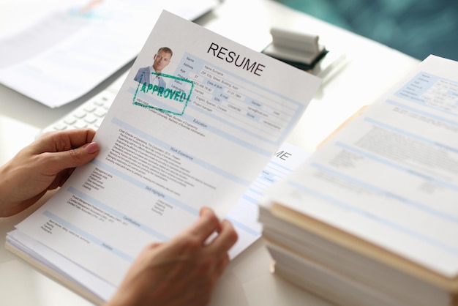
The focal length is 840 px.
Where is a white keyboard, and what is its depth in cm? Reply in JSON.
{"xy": [88, 110], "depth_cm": 88.2}
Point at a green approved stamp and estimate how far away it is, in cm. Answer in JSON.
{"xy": [164, 94], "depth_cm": 74.3}
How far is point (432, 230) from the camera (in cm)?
59.1
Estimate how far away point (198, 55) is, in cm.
73.7
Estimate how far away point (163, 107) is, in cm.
74.0
